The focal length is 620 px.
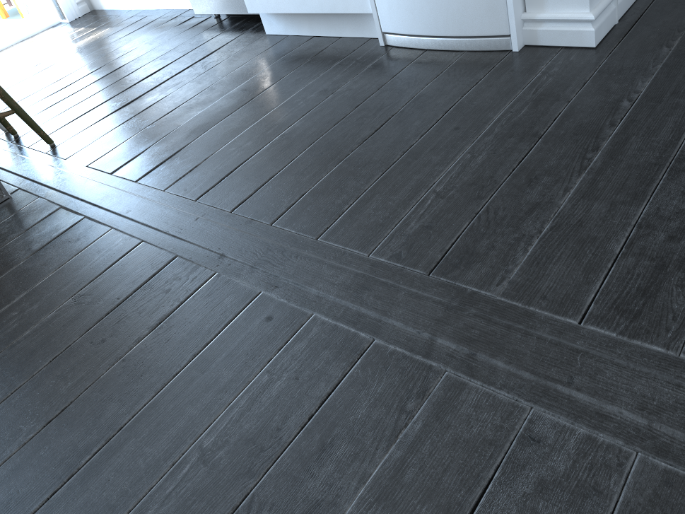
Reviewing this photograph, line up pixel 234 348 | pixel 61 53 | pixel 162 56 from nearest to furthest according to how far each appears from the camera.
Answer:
pixel 234 348
pixel 162 56
pixel 61 53

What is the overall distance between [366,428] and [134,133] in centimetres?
179

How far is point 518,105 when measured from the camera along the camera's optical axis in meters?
1.89

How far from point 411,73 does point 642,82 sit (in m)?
0.80

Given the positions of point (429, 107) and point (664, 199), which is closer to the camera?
point (664, 199)

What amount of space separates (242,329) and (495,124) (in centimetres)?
97

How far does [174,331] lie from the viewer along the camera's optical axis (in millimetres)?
1504

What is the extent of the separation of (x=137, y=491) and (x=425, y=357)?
0.59 m

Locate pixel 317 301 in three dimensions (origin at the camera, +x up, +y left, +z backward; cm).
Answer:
(-10, 6, -145)

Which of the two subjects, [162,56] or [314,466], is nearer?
[314,466]

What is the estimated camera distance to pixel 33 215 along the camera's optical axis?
217 cm

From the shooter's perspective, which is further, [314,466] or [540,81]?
[540,81]

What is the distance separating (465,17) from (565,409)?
1.58 metres

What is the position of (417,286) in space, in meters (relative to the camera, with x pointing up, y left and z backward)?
(-0.06, -0.17, -1.40)

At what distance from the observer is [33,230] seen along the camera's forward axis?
2082mm

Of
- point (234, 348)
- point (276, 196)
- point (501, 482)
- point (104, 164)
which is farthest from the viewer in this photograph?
point (104, 164)

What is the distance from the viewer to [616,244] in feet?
4.42

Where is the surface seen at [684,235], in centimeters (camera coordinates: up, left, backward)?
(5, -72, -132)

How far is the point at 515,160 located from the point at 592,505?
37.4 inches

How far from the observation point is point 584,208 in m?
1.46

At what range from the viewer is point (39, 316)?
5.55 ft

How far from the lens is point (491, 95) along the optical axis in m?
1.98

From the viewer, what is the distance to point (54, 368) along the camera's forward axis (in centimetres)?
151
